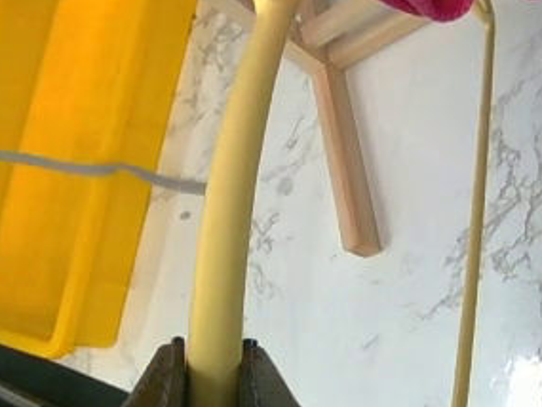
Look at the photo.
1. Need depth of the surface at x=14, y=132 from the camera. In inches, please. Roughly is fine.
29in
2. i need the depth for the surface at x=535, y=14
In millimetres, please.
433mm
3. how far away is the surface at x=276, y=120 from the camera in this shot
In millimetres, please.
533mm
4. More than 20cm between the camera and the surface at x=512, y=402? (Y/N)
Y
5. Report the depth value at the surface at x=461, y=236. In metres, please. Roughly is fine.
0.42m
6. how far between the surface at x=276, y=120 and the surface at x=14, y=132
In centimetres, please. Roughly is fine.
33cm
